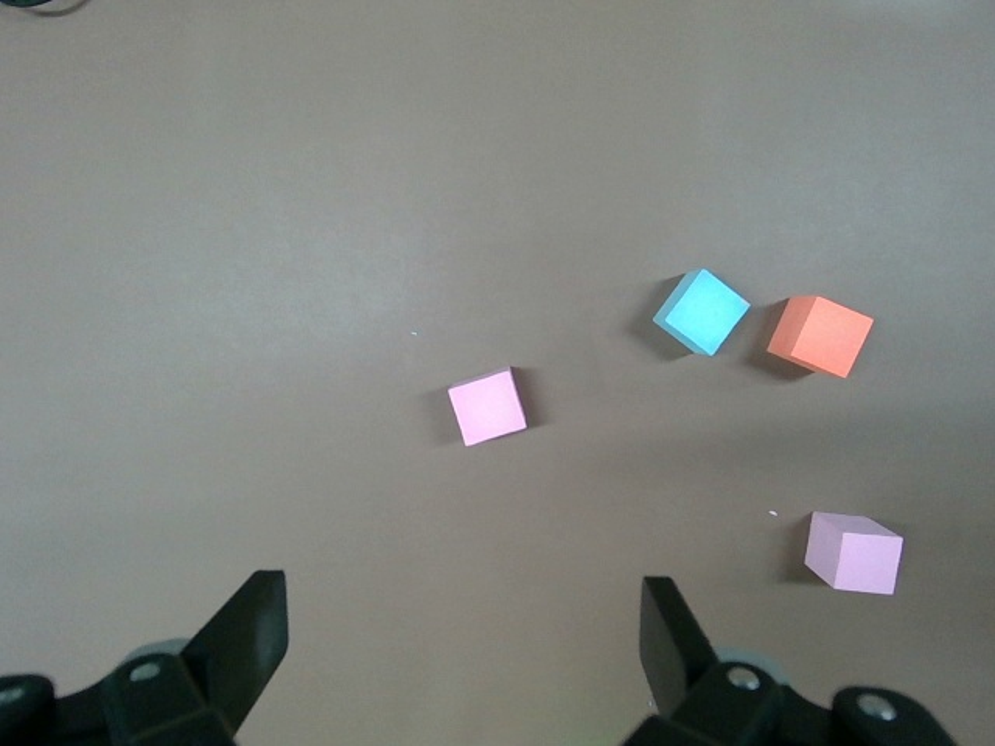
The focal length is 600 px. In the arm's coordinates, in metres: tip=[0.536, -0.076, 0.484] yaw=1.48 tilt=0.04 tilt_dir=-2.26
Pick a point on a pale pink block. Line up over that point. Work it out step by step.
Pale pink block: pixel (485, 403)
Spot straight below the gripper: (507, 414)
Offset right in the image ≈ -0.020 m
Offset up in the image ≈ 0.012 m
Image right, in the arm's axes = (cos(yaw), sin(yaw)) = (cos(1.48), sin(1.48)) = (0.091, 0.996)
Image up, in the arm's axes = (-sin(yaw), cos(yaw)) = (-0.996, 0.091)
Move = offset right * image right + offset up * image up = -0.020 * (0.091, 0.996) + 0.012 * (-0.996, 0.091) = (-0.014, -0.019) m
New position = tip + move = (0.536, -0.076) + (-0.014, -0.019) = (0.522, -0.095) m
Distance to move = sqrt((-0.014)^2 + (-0.019)^2) = 0.024 m
Already lined up (within 0.02 m)? 0.024 >= 0.02, so no
